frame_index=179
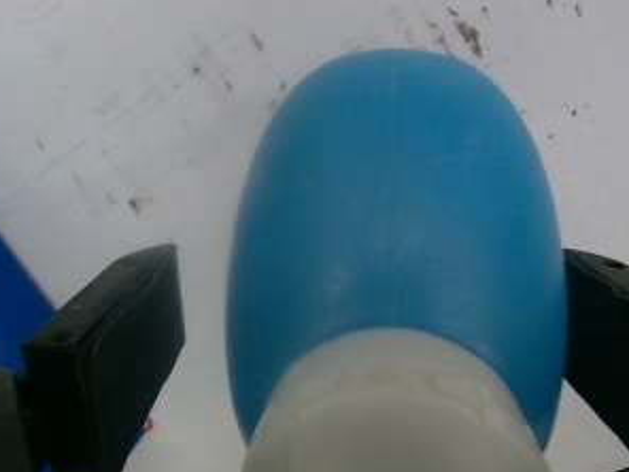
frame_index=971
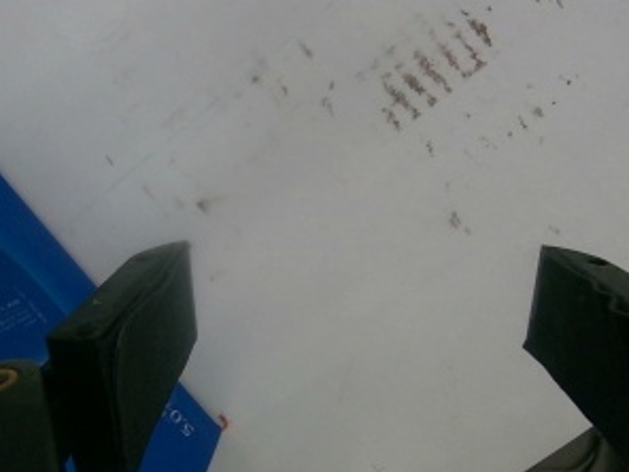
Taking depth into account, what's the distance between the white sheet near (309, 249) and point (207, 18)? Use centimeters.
13.8 cm.
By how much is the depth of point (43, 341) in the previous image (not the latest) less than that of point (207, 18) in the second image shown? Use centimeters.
18.4 cm.
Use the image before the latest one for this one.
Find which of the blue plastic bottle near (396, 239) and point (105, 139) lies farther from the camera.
Point (105, 139).
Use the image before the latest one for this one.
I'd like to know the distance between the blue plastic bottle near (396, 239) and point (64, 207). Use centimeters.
22.8 cm.
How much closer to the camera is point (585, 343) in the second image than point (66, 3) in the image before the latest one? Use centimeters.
13.7 cm.
